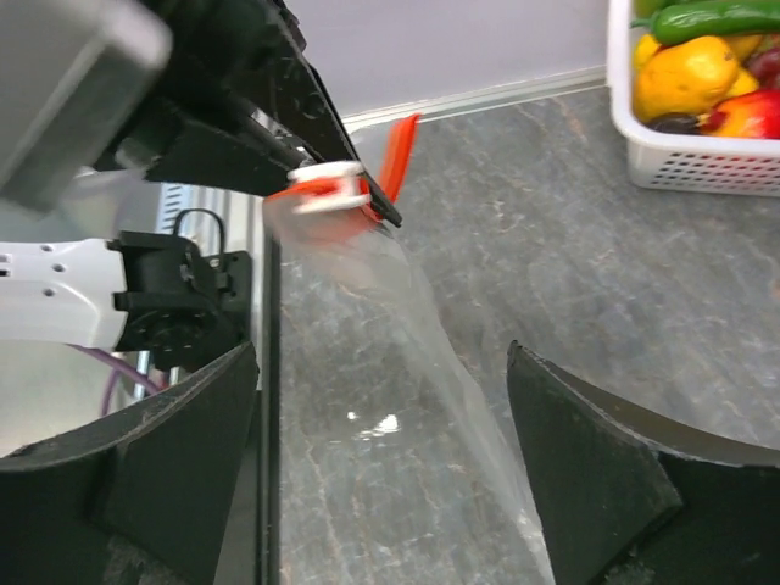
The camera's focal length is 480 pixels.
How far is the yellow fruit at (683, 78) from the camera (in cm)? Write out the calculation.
Actual size ≈ 6.2 cm
Endpoints: (672, 46), (695, 113)
Size in the image = sqrt((695 - 672)^2 + (113 - 46)^2) = 71 px
Distance from the camera = focal length * actual size / size in the image = 480 * 6.2 / 71 = 41.9 cm
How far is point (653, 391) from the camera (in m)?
0.38
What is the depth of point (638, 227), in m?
0.44
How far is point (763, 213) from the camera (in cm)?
42.2
